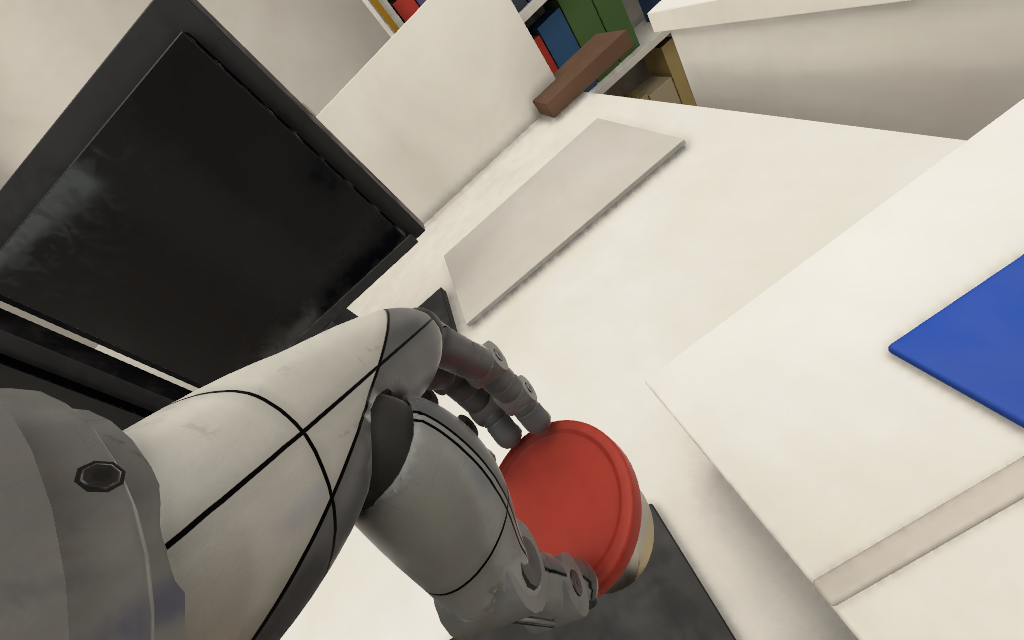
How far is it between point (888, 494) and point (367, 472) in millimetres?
221

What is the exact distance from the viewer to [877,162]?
0.454 metres

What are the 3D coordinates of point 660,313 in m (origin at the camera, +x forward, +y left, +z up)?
(0.517, -0.199, 0.009)

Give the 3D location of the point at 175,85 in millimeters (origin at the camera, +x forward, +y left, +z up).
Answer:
(499, 436, 303)

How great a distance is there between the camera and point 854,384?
0.657ft

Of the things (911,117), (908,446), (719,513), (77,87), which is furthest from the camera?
(77,87)

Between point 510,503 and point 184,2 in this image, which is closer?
point 510,503

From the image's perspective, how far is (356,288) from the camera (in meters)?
0.710

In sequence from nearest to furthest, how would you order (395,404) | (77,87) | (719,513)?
(395,404) → (719,513) → (77,87)

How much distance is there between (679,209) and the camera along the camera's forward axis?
0.614m

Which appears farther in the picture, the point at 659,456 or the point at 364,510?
the point at 659,456

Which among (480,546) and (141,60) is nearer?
(480,546)

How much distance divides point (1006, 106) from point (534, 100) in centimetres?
106.0

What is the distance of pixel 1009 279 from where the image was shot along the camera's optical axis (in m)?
0.182

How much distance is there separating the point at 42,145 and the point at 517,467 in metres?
0.760

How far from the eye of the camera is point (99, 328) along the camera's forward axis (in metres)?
0.628

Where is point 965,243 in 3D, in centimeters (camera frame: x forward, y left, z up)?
(20.7, -24.3, 4.1)

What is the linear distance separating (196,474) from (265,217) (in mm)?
682

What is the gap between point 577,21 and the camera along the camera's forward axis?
4.957 feet

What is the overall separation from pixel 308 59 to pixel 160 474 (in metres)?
2.323

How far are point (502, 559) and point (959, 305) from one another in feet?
0.818

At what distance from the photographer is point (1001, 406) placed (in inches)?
6.32

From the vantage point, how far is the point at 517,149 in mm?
1241
